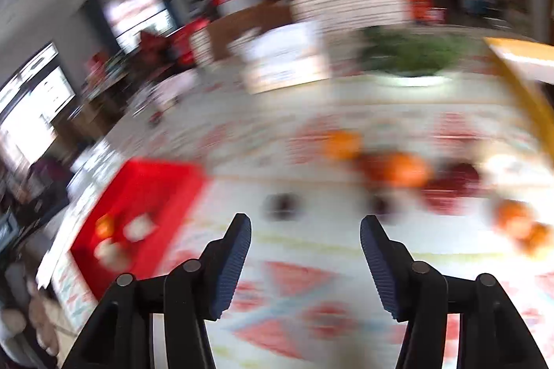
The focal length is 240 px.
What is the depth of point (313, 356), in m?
0.136
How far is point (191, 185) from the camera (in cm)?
28.7
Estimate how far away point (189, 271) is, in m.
0.070
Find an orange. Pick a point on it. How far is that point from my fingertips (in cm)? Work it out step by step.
Where the fingertips would meet: at (306, 222), depth ≈ 12.9 cm
Orange: at (342, 145), depth ≈ 25.7 cm
Ahead = object depth - fingertip depth = 25.7 - 12.9 = 12.8 cm
Right of the fingertips ≈ 4.0 cm
Down from the fingertips ≈ -4.9 cm
Total distance = sqrt(ahead^2 + right^2 + down^2) = sqrt(12.8^2 + 4.0^2 + (-4.9)^2) = 14.3 cm
